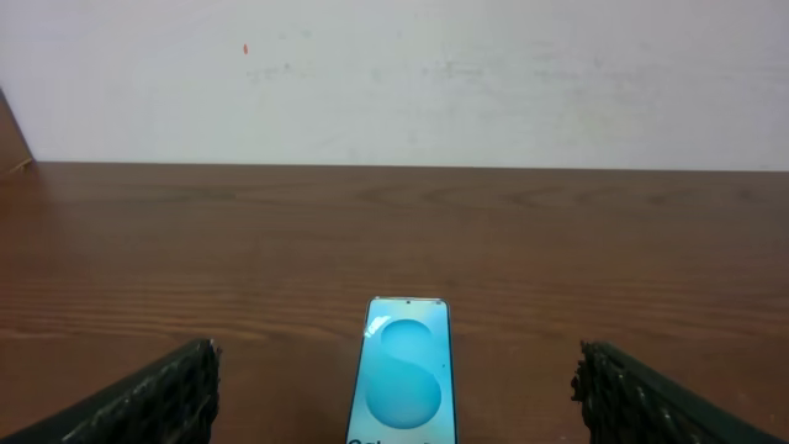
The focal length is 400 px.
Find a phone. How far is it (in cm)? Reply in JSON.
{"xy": [403, 392], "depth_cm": 27.1}
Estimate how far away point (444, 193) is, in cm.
54.3
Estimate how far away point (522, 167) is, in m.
0.627
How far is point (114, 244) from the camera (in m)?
0.424
